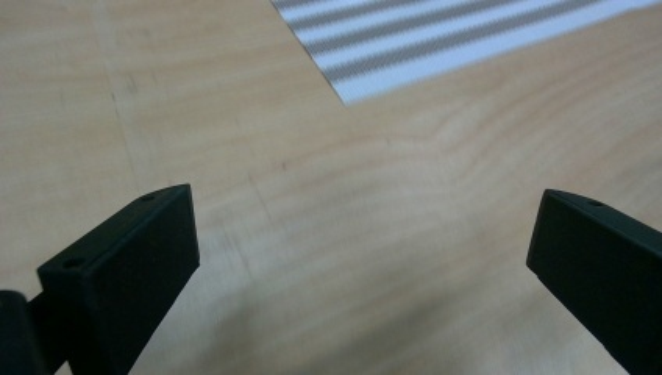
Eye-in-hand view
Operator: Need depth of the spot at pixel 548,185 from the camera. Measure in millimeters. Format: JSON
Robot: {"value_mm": 147}
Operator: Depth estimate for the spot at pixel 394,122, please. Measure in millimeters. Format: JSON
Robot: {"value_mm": 160}
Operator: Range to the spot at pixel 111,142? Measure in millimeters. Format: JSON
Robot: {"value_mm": 146}
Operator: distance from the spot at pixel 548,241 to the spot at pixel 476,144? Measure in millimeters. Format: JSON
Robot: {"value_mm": 80}
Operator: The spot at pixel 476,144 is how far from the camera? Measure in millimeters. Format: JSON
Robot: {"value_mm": 157}
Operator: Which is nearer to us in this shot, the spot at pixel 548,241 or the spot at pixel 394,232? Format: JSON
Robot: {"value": "spot at pixel 548,241"}
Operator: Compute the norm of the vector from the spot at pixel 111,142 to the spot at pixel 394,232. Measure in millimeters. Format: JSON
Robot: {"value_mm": 126}
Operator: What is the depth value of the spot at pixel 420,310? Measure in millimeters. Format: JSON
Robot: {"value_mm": 117}
